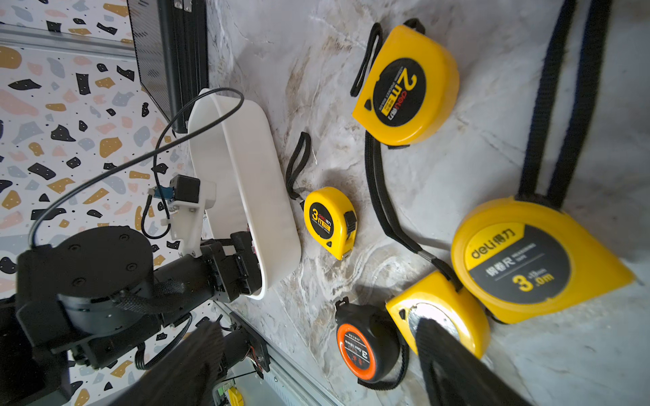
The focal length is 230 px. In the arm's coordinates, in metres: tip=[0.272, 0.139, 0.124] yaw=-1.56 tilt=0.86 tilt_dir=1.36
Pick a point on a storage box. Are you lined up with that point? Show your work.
Storage box: at (253, 168)
Where the gripper would land if it went straight down: (437, 245)
Gap right in the picture ≈ -0.182 m
Gap up in the picture ≈ 0.035 m
Picture right, in the arm's axes = (cos(yaw), sin(yaw)) = (cos(-1.56), sin(-1.56)) = (0.011, -1.000)
Picture up, in the arm's axes = (-sin(yaw), cos(yaw)) = (1.000, 0.011)
Move = gap right · picture right + gap up · picture up = -0.182 · (0.011, -1.000) + 0.035 · (1.000, 0.011) = (0.033, 0.182) m
New position = tip + move = (0.272, 0.139) + (0.033, 0.182) = (0.305, 0.321) m
Distance to move = √(0.033² + 0.182²) = 0.185 m
Lined up (within 0.02 m)? 0.185 ≥ 0.02, so no
